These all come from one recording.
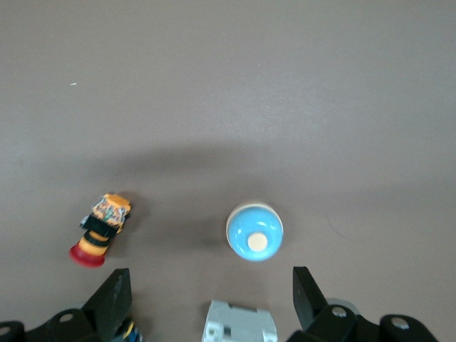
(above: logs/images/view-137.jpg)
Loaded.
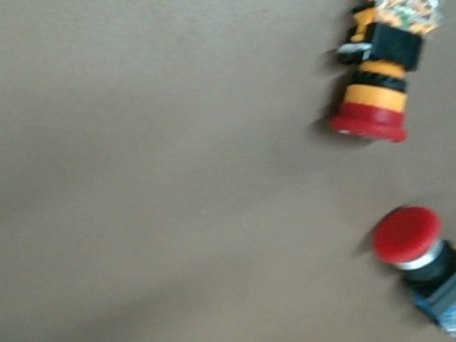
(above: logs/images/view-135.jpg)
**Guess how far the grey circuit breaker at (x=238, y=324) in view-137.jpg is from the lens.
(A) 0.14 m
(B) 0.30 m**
B

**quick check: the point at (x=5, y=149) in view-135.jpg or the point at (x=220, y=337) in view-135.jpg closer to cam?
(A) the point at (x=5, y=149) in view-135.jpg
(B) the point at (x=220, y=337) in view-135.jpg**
A

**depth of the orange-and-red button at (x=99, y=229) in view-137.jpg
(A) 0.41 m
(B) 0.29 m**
B

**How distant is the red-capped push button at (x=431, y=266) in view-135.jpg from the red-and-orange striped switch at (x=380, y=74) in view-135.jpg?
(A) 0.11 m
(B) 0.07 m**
A

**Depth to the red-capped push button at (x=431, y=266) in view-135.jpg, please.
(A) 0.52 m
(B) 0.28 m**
B

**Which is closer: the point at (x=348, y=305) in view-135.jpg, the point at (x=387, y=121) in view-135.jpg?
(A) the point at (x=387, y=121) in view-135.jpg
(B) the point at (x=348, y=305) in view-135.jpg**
A

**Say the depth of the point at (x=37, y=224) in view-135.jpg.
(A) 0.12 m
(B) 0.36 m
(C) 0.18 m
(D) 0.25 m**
D

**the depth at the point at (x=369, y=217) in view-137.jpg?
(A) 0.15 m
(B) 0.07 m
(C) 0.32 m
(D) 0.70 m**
C

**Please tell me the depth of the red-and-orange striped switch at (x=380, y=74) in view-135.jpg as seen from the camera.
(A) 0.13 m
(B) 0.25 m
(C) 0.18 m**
B

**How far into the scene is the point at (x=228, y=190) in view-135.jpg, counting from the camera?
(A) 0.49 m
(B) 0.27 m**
B

